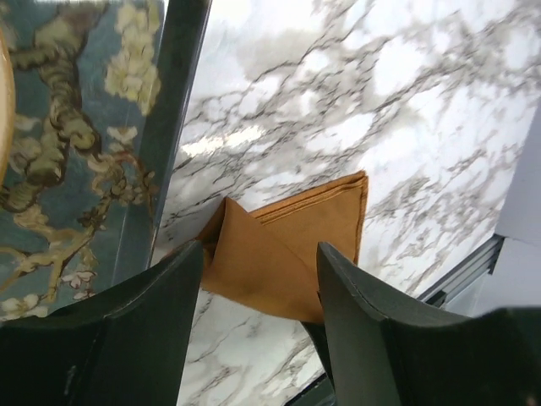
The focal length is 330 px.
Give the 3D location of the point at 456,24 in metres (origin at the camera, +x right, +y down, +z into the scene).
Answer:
(0.164, -0.163, 0.292)

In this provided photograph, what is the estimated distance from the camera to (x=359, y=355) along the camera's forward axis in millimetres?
77

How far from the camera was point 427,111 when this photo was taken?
316mm

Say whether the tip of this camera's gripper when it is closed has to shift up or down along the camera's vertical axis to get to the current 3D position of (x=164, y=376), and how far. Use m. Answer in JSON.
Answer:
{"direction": "down", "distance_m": 0.031}

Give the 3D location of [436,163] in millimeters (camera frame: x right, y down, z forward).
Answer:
(183, -49, 368)

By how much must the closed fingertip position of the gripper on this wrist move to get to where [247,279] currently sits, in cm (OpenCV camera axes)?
(-1.1, 3.0, 7.5)

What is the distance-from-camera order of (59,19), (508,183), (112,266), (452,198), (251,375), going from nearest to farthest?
(59,19)
(112,266)
(251,375)
(452,198)
(508,183)

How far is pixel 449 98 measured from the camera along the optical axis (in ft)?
1.088

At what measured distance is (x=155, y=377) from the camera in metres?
0.090

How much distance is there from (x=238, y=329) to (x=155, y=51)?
0.678 ft

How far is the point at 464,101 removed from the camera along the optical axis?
354mm

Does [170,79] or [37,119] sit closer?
[37,119]

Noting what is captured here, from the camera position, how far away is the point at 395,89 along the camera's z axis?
27.2 centimetres

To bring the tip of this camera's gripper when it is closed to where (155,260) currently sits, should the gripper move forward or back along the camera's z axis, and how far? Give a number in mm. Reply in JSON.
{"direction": "forward", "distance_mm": 44}

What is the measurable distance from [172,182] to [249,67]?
0.077 meters

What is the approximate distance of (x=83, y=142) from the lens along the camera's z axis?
5.62 inches

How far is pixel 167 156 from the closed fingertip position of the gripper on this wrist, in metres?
0.061

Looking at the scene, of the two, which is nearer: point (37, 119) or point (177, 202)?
point (37, 119)

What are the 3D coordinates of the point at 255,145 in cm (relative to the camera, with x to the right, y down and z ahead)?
(-1.1, -3.9, 20.7)

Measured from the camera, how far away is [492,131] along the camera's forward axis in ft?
1.424

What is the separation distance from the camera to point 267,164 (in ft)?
0.716

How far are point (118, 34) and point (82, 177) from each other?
0.208 ft

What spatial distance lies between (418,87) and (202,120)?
21.1 centimetres

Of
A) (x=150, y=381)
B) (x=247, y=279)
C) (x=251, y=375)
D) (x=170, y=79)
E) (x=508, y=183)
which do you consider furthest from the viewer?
(x=508, y=183)

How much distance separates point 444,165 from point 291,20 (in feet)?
0.908

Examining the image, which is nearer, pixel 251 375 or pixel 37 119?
pixel 37 119

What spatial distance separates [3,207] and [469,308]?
0.815 metres
